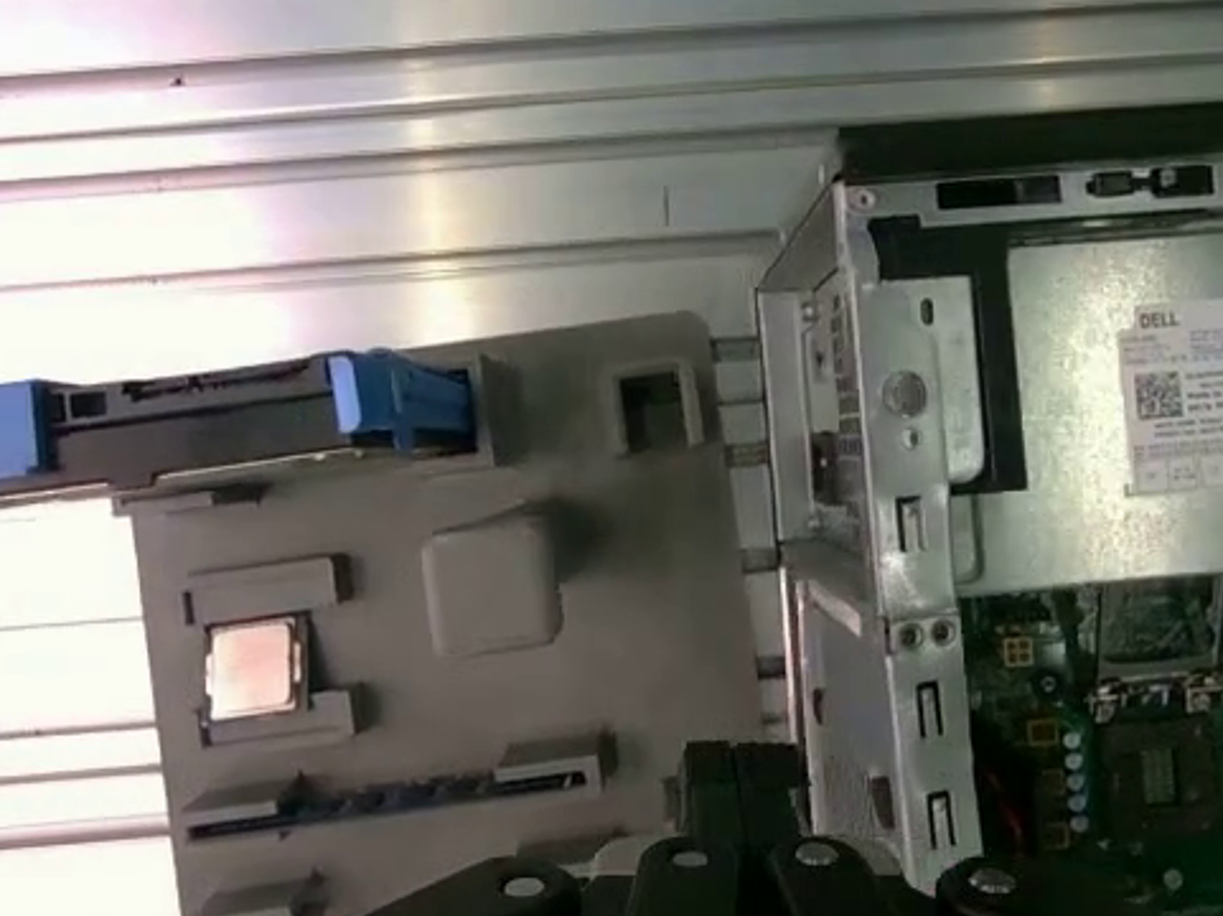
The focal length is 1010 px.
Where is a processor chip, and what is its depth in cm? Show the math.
Position in the image: (255, 657)
Edges: (207, 673), (303, 663)
Apparent size = √((303 − 207)² + (673 − 663)²) = 97 px
Actual size ≈ 3.4 cm
Depth = focal length × actual size / apparent size = 1010 × 3.4 / 97 = 35.4 cm
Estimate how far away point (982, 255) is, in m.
0.214
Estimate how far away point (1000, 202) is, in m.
0.215
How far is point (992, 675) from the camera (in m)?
0.359
